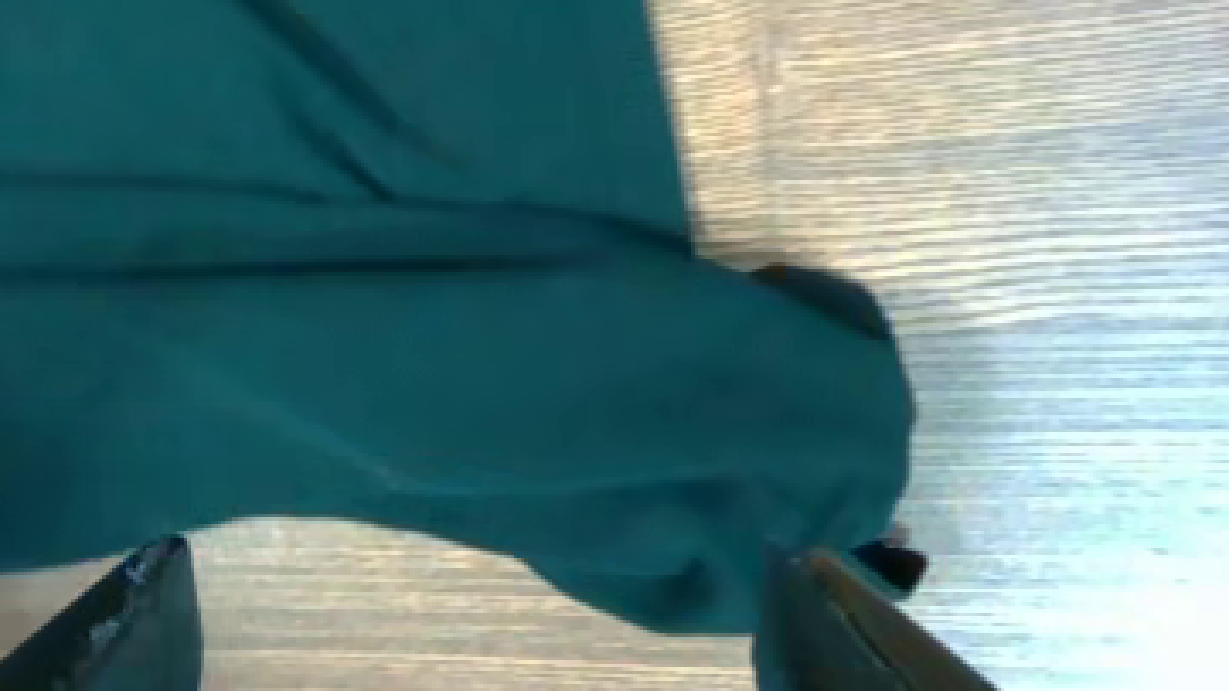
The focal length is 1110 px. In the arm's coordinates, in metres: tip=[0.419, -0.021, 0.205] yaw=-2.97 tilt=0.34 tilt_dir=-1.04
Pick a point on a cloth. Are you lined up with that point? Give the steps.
Cloth: at (56, 175)
Spot straight below the gripper: (603, 232)
Error right in the image ≈ -0.163 m
Error up in the image ≈ 0.012 m
Image right, in the arm's axes = (cos(yaw), sin(yaw)) = (cos(-2.97), sin(-2.97)) = (-0.985, -0.171)
Image up, in the arm's axes = (-sin(yaw), cos(yaw)) = (0.171, -0.985)
Move = error right · image right + error up · image up = -0.163 · (-0.985, -0.171) + 0.012 · (0.171, -0.985) = (0.163, 0.016) m
Goal = tip + move = (0.419, -0.021) + (0.163, 0.016) = (0.582, -0.005) m
Length of the move = √(0.163² + 0.016²) = 0.164 m
Lined up (within 0.02 m)? 0.164 ≥ 0.02, so no
